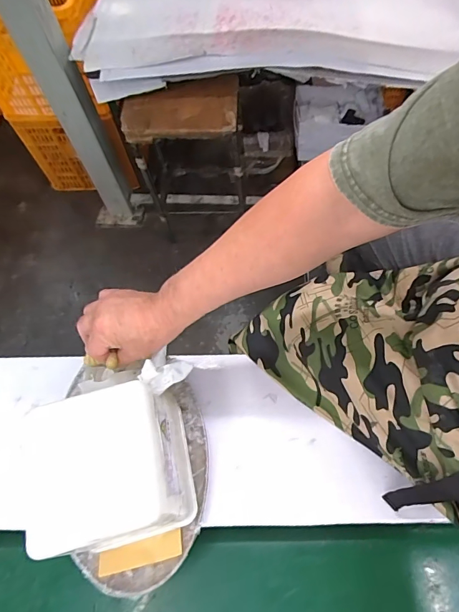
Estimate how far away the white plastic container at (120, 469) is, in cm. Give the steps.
Endpoints: (110, 386), (109, 548)
Real span ≈ 19.5 cm
Span in the image = √((110 − 109)² + (548 − 386)²) = 162 px
Focal length ≈ 400 px
Depth = focal length × real span / span in the image = 400 × 19.5 / 162 = 48.1 cm
